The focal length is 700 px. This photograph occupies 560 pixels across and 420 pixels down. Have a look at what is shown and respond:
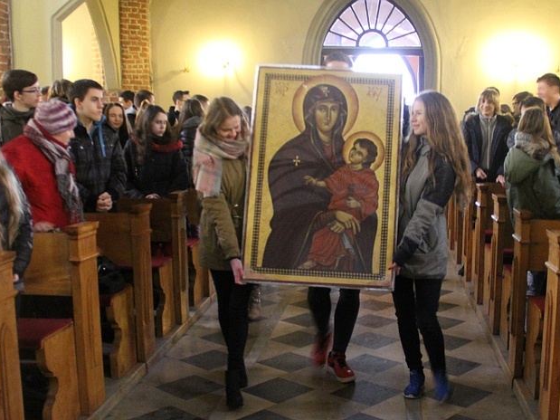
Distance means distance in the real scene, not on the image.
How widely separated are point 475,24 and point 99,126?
29.7 feet

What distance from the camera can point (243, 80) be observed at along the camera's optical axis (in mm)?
12373

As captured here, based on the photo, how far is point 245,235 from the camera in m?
3.36

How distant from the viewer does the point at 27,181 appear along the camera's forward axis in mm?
3534

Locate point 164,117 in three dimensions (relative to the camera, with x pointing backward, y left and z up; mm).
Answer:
(-5371, 889, 712)

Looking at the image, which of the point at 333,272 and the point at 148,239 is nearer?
the point at 333,272

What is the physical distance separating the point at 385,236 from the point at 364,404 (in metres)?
1.01

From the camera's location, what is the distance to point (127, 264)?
4.24 metres

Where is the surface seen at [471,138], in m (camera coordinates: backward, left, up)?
(-6.63, -1.82, 0.68)

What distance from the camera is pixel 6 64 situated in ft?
24.9

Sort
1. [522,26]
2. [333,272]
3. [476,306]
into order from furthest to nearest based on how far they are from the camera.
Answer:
[522,26]
[476,306]
[333,272]

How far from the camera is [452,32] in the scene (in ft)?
39.2

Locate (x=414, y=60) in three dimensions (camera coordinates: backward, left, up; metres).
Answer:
(-12.39, -2.39, 2.66)

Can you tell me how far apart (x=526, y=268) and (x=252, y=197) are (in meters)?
1.60

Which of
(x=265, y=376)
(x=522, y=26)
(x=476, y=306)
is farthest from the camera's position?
(x=522, y=26)

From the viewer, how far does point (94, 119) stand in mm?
4326

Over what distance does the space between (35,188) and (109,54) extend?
28.1 ft

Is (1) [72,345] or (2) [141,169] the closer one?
(1) [72,345]

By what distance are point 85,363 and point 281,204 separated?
125 cm

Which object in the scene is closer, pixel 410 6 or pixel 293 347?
pixel 293 347

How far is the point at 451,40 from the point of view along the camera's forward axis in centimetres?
1198

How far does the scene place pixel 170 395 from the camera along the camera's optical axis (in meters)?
3.93

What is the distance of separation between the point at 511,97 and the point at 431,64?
1464 millimetres
